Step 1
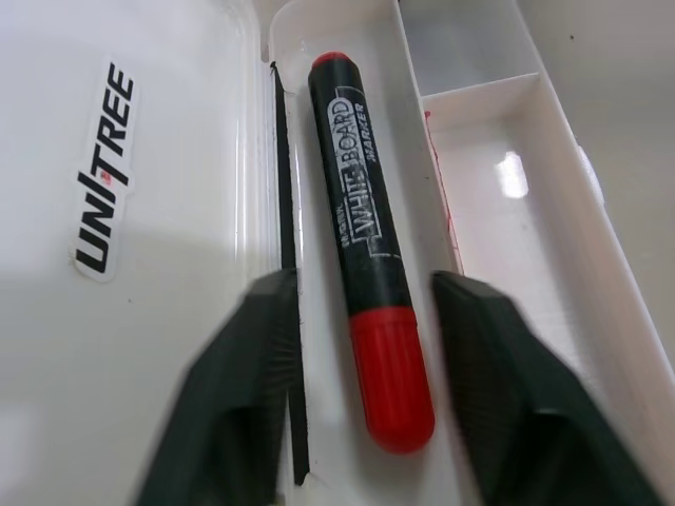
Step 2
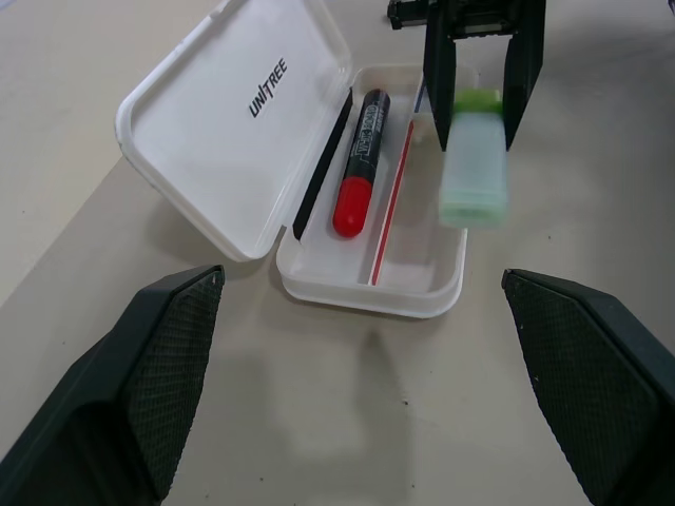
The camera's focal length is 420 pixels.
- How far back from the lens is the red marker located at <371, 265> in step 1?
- 9.8 centimetres
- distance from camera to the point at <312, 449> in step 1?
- 9.9 centimetres
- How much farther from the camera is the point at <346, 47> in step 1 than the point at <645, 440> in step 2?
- 9.5 centimetres
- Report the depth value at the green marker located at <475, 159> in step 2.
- 16.5 centimetres
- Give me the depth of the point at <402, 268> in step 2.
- 20.1 centimetres
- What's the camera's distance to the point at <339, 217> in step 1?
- 10.7 centimetres
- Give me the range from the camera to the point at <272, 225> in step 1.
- 12.2 centimetres
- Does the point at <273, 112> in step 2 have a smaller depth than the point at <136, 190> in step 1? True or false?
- false
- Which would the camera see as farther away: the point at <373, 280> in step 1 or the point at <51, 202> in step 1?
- the point at <373, 280> in step 1
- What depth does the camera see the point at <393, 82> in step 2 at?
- 29.4 centimetres
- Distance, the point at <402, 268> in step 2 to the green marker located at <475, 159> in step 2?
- 6.2 centimetres
